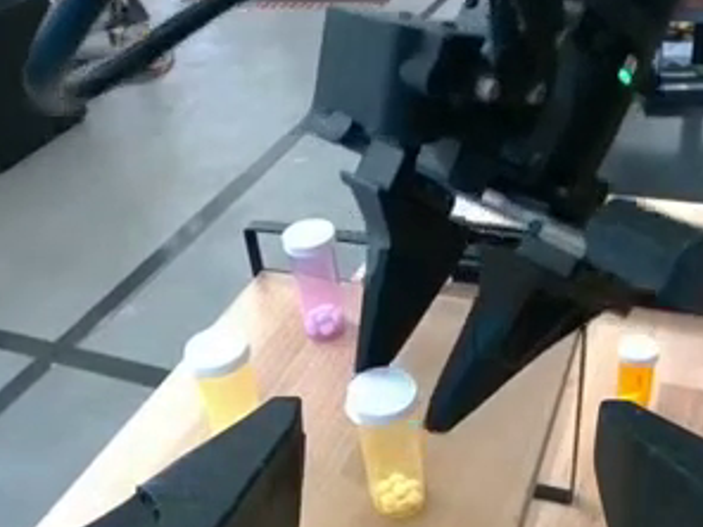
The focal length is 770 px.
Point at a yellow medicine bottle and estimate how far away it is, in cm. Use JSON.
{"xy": [381, 390], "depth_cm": 28.5}
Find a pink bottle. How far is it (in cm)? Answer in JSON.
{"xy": [312, 233], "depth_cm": 38.5}
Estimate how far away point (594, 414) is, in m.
0.539
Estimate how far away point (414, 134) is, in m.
0.259
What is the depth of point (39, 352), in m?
2.041
